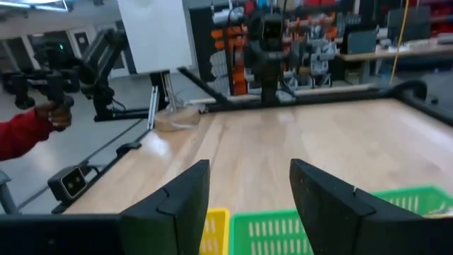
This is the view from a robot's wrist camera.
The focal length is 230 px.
<question>In the tool frame, what's the up-or-down component of the offset to the green bin at pixel x=266, y=232 from the tool axis? Report lengths in m. Use signs: + is down.</question>
<answer>+0.131</answer>
<question>What depth does the camera see the yellow bin at pixel x=216, y=230 at? Report lengths in m.</question>
<answer>0.256</answer>
<question>Is the yellow bin at pixel x=216, y=230 sitting left or right of the fingertips?</question>
<answer>left</answer>
<question>How far does the green bin at pixel x=266, y=232 sit to either side of the jaws? Report lengths in m. Count right as positive.</question>
<answer>+0.031</answer>
